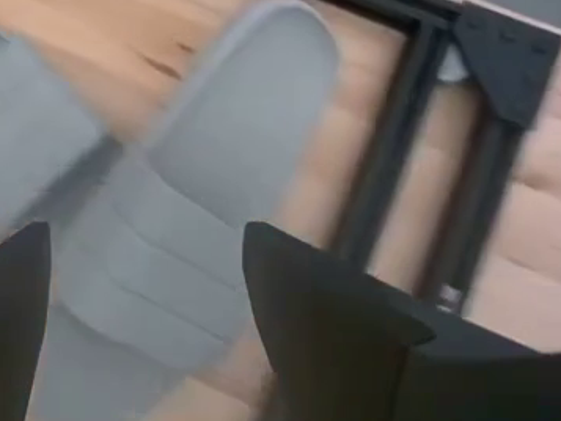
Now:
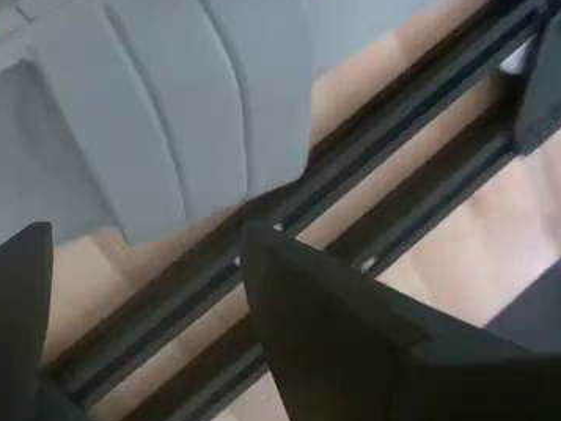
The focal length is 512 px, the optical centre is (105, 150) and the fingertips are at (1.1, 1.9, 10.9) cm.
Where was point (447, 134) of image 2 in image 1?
[454, 148]
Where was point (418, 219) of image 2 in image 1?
[474, 220]
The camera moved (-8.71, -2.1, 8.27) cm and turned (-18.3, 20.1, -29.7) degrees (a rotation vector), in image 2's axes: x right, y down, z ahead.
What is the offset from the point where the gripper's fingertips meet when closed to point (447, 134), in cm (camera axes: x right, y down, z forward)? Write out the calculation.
In image 1: (454, 148)
Lens distortion: small
With the camera's turn undone = (454, 148) rotated by (18.3, -20.1, 29.7) degrees = (242, 108)
Shift in x = 242 - 447 = -205 px
Pixels from centre = 242 - 105 = 137 px
Depth = (focal length * move right - pixels from centre * move ahead) / shift = (512 * (-8.71) - 137 * 8.27) / (-205) = (-4459.52 - 1132.99) / (-205) = -5592.51 / (-205) = 27.3 cm
Right of the camera: about 18.5 cm
Down from the camera: about -0.9 cm
Offset = (right, down, depth) - fingertips = (18.5, -0.9, 27.3) - (1.1, 1.9, 10.9) = (17.4, -2.8, 16.4) cm
Would closing now pinch that exact spot? no
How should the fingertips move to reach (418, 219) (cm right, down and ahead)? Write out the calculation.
In image 1: (474, 220)
Lens distortion: small
With the camera's turn undone = (474, 220) rotated by (18.3, -20.1, 29.7) degrees = (219, 165)
Shift in x = 219 - 418 = -199 px
Pixels from centre = 219 - 105 = 114 px
Depth = (focal length * move right - pixels from centre * move ahead) / shift = (512 * (-8.71) - 114 * 8.27) / (-199) = (-4459.52 - 942.78) / (-199) = -5402.3 / (-199) = 27.1 cm
Right of the camera: about 16.8 cm
Down from the camera: about 3.7 cm
Offset = (right, down, depth) - fingertips = (16.8, 3.7, 27.1) - (1.1, 1.9, 10.9) = (15.7, 1.8, 16.2) cm
Would closing now pinch that exact spot? no
